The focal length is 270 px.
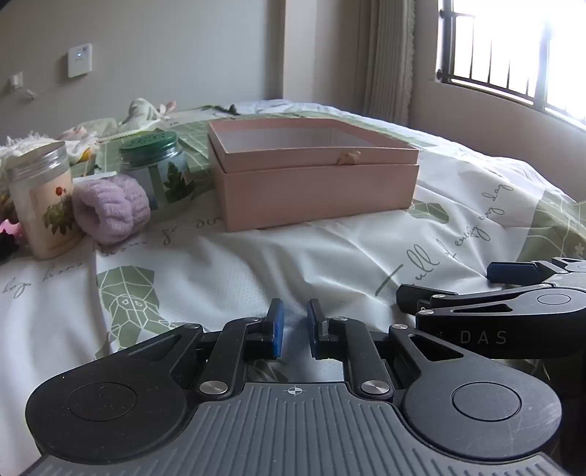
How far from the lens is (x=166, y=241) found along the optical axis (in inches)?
8.73

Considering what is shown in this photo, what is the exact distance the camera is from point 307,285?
17.8 cm

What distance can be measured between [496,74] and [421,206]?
1.587 metres

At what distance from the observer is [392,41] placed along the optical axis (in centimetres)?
137.5

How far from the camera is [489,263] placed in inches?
8.06

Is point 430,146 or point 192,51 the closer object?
point 430,146

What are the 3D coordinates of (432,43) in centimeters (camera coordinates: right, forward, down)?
(89.5, 124.7, -128.7)

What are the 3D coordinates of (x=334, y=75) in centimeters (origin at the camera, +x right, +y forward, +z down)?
(28.8, 166.5, -118.0)

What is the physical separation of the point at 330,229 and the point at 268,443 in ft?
0.637

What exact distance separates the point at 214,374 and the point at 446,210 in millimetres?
292

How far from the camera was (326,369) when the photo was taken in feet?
0.428

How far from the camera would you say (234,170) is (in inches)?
7.85

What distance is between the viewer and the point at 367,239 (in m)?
0.216

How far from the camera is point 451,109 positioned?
132.9 centimetres

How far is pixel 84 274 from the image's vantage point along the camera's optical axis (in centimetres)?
17.2

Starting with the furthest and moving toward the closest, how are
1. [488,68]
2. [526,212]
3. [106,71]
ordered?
[488,68] > [106,71] > [526,212]

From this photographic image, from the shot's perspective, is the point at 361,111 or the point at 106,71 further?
the point at 361,111

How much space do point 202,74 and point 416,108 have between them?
135.0cm

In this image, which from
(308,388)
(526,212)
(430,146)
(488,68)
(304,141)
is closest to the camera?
(308,388)

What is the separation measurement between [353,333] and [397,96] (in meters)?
1.883

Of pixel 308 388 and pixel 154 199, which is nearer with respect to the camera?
pixel 308 388

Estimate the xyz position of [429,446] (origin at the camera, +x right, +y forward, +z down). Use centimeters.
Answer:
(2.7, 3.8, 4.1)

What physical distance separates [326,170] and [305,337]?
0.140m
